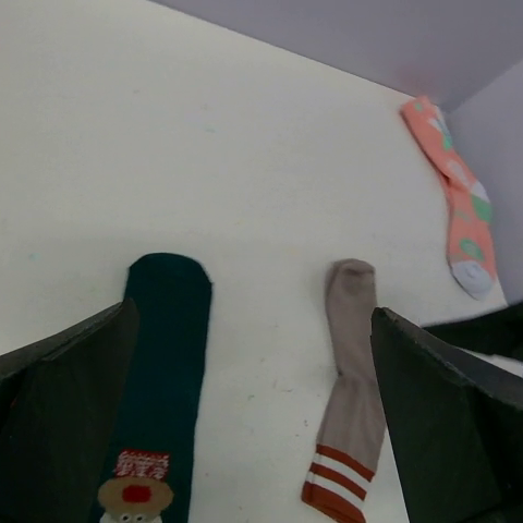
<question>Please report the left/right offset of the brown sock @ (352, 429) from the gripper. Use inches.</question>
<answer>3.7 inches to the right.</answer>
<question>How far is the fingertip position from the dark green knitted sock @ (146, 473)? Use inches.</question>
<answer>About 9.9 inches.</answer>
